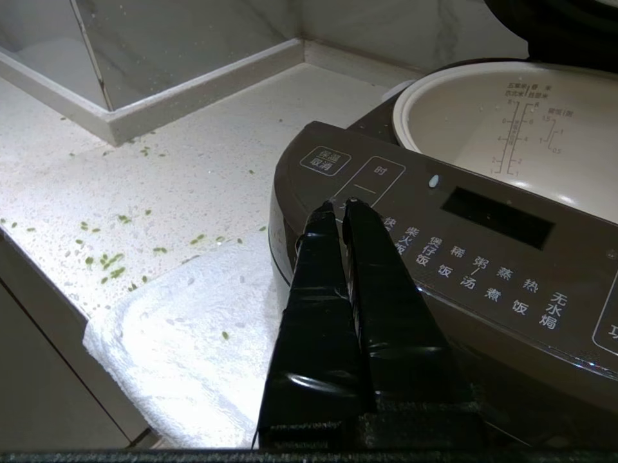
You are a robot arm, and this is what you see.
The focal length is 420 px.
Between the spot at pixel (193, 115) and the spot at pixel (221, 268), what's closest to the camera?

The spot at pixel (221, 268).

Between the spot at pixel (512, 339) and the spot at pixel (175, 346), what's closest to the camera?

The spot at pixel (512, 339).

Between the spot at pixel (221, 290) and the spot at pixel (23, 209), what's closest to the camera?

The spot at pixel (221, 290).

What's the camera depth reading for the spot at pixel (13, 76)?

71.8 centimetres.

How far is it from the spot at pixel (193, 115) over to the spot at pixel (221, 290)?

37.2 centimetres.

